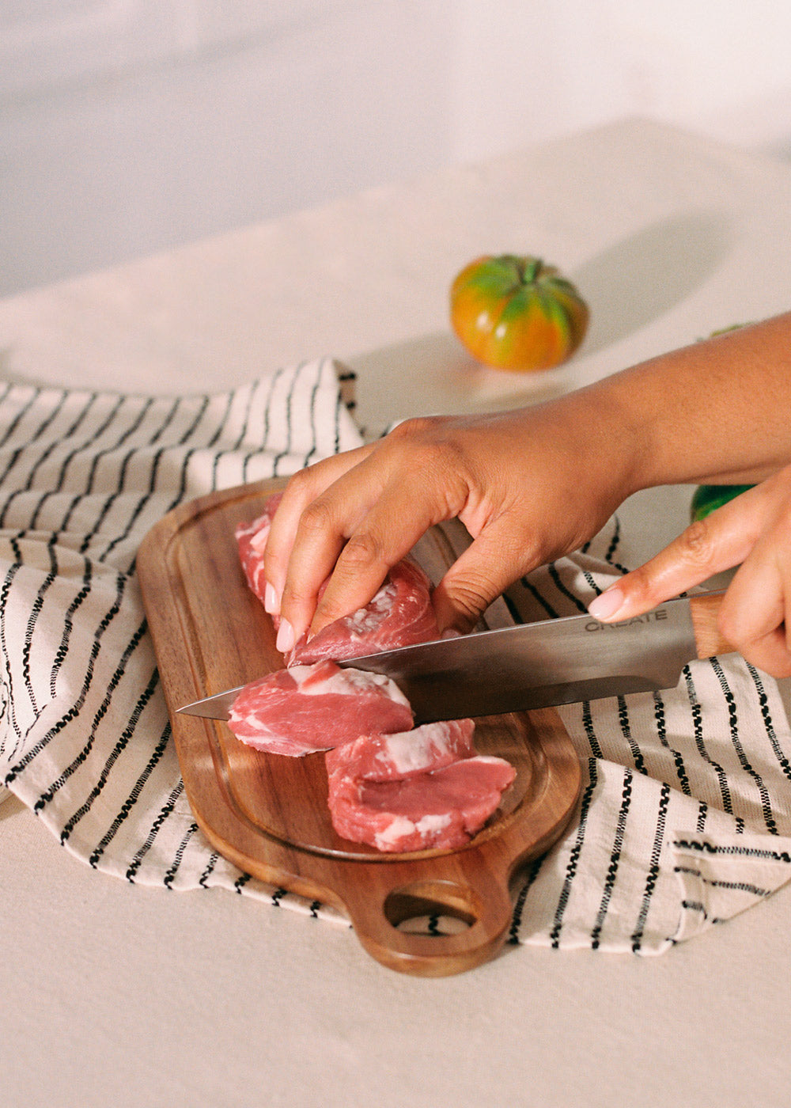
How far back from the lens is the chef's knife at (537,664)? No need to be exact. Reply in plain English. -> 613 mm.
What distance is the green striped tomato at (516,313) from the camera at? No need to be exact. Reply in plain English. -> That's 871 mm.
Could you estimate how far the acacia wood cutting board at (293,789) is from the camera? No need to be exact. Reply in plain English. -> The depth is 598 mm.
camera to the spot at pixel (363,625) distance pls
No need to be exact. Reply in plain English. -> Roughly 628 mm.
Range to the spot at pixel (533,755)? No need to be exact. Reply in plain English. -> 610 mm, roughly.
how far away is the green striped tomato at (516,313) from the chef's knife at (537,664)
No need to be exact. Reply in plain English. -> They're about 307 mm apart.
